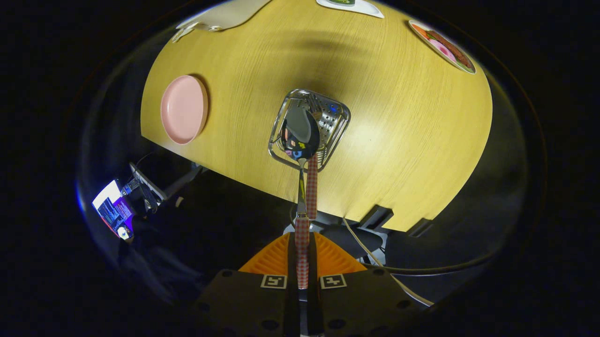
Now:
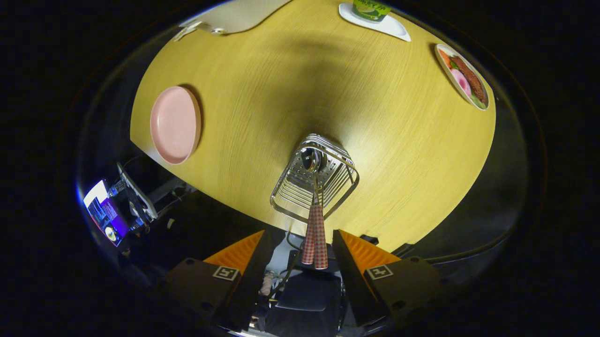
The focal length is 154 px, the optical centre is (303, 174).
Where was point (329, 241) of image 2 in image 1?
[342, 215]
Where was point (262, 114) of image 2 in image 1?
[263, 88]
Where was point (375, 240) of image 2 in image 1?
[388, 213]
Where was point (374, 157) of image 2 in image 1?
[372, 115]
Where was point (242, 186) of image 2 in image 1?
[249, 160]
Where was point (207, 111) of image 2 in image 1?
[213, 94]
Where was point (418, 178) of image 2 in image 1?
[422, 137]
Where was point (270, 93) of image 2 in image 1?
[267, 70]
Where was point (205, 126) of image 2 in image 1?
[211, 107]
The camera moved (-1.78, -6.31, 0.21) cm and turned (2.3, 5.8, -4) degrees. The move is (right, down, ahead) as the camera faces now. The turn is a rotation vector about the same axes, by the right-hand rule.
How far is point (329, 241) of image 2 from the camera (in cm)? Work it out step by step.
Match in image 1: (342, 215)
Lens distortion: too large to triangulate
Depth ≈ 34.3 cm
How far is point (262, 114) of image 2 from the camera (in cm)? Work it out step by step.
Match in image 1: (263, 88)
Lens distortion: too large to triangulate
Depth ≈ 22.9 cm
